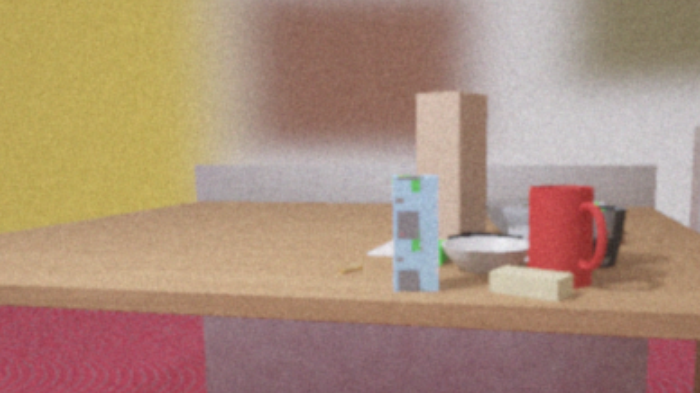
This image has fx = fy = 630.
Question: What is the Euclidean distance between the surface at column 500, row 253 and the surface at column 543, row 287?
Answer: approximately 11.2 centimetres

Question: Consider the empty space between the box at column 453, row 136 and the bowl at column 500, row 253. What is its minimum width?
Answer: approximately 10.1 centimetres

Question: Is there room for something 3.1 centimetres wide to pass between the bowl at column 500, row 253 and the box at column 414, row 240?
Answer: yes

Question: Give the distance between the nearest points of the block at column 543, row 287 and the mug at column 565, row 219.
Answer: approximately 1.2 centimetres

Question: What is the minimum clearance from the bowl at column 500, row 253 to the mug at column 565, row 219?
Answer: approximately 1.2 centimetres

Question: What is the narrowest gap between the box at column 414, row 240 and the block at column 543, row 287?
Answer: approximately 5.8 centimetres

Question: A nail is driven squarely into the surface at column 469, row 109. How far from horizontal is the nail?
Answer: approximately 0 degrees

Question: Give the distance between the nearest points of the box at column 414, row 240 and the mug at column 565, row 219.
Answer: approximately 11.0 centimetres

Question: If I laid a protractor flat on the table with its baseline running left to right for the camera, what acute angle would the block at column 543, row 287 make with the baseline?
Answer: approximately 43 degrees

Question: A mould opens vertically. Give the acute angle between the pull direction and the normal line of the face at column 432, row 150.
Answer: approximately 90 degrees

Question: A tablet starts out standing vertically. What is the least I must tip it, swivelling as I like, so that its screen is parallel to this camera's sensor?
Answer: approximately 4 degrees

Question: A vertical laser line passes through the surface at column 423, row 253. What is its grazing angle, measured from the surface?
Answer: approximately 0 degrees

